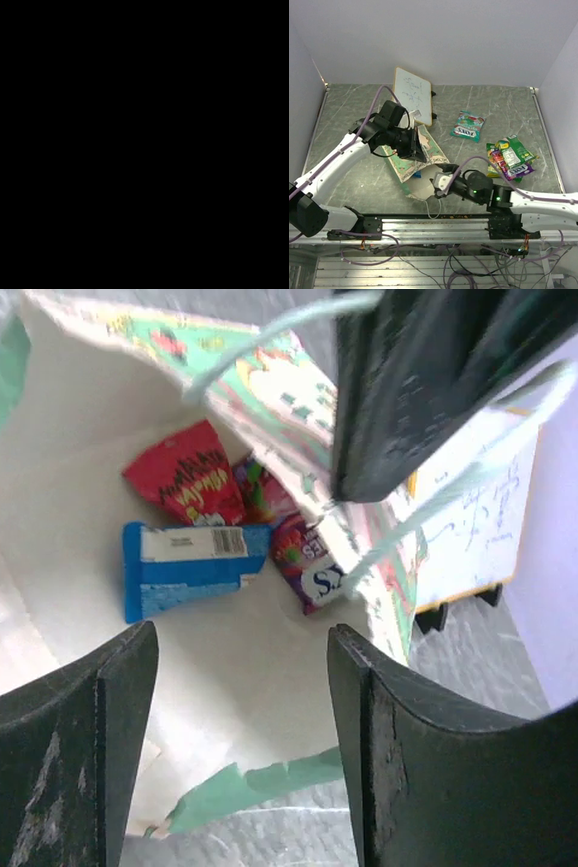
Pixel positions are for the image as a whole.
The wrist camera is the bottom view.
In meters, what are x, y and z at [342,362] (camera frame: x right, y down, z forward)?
(0.013, -0.053, 0.117)

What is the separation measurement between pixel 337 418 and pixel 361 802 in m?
0.091

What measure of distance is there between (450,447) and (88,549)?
347mm

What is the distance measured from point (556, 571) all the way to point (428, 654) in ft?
0.838

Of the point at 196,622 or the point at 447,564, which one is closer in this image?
the point at 196,622

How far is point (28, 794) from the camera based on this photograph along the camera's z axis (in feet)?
0.209

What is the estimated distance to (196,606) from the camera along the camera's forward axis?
1.098 feet

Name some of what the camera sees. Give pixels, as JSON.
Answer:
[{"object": "red packet", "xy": [189, 482]}, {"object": "purple packet", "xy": [294, 554]}, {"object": "blue packet", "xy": [186, 566]}]

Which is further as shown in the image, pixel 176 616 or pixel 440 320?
pixel 176 616

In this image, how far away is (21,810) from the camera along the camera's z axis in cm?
6.2

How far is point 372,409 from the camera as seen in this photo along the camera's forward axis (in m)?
0.111

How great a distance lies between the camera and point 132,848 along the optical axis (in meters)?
0.260

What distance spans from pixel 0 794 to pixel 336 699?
0.290ft

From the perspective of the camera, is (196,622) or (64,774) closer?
(64,774)

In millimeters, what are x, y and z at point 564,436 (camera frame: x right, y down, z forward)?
(346, -179, 612)

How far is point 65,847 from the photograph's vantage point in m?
0.078

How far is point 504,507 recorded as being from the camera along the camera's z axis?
581 mm

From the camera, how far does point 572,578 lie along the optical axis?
0.625 meters
